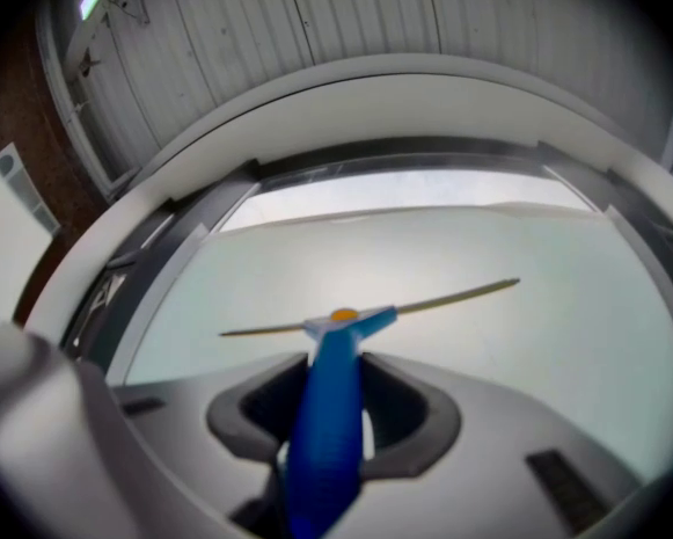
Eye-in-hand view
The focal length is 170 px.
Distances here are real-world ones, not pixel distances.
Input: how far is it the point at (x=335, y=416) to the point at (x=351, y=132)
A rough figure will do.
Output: Approx. 98 centimetres
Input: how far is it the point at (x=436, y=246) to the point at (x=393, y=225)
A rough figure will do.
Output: Approx. 11 centimetres
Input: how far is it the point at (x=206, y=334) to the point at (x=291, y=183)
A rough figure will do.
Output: Approx. 80 centimetres
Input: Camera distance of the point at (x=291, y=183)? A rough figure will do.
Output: Approx. 84 centimetres
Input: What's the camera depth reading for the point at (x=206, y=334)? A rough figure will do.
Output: Approx. 28 centimetres
